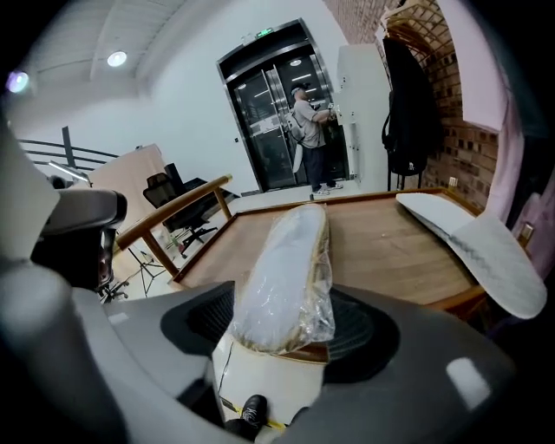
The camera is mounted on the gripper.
How far is the person seen at <310, 130> from where the picture was taken? Roughly is fine.
Answer: ~151 cm
How far is pixel <239, 145> from where the picture was taken? Roughly is fine.
Answer: ~260 cm
How far is pixel <182, 166> from where the picture was taken? Roughly is fine.
Answer: ~329 cm
How far is pixel <257, 231> from where the picture was taken? Roughly is fine.
Answer: ~31 cm
How far is pixel <332, 267> from where the picture was taken? Roughly is fine.
Answer: ~17 cm
How far is pixel <223, 264> from where the picture was taken? Roughly is fine.
Answer: ~24 cm
Judging from the image, how far is the person seen at <310, 130> from pixel <346, 185>? Roughly is fine.
Answer: ~110 cm
Depth-wise, pixel <346, 185> or pixel <383, 213>: which comes first?
Answer: Pixel <383, 213>
